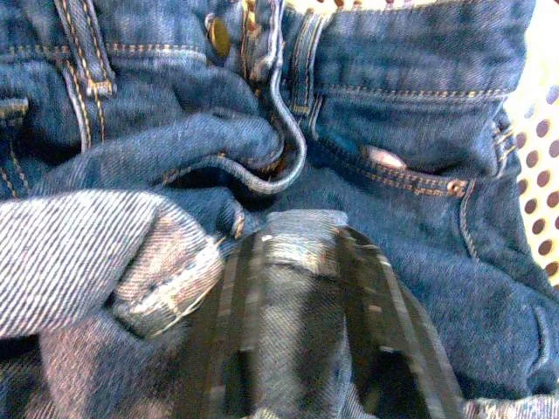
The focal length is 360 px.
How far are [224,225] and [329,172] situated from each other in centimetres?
8.4

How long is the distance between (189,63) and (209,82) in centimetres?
1.0

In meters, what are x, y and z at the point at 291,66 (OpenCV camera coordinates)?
(0.005, -0.071, 0.178)

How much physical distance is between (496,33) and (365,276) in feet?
0.393

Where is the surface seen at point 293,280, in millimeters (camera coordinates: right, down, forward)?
(3, 21, 104)

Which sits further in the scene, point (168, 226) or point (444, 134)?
point (444, 134)

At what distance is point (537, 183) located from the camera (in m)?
0.181

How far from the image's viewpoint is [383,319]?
0.073 meters

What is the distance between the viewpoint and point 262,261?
0.310 ft

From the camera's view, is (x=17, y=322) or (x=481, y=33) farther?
(x=481, y=33)

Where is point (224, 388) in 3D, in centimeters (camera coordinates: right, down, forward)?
(-1.0, 3.2, 6.2)

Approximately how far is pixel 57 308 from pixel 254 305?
0.040 m

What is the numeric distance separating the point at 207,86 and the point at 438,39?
0.329ft

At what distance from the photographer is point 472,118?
153 mm

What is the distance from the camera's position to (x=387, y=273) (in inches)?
3.35

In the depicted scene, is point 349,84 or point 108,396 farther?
point 349,84

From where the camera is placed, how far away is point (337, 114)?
179 mm

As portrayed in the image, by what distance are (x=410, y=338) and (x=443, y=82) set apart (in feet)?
0.401

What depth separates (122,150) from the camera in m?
0.104

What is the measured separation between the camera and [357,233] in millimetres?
109

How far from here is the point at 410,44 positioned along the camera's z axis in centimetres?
15.7
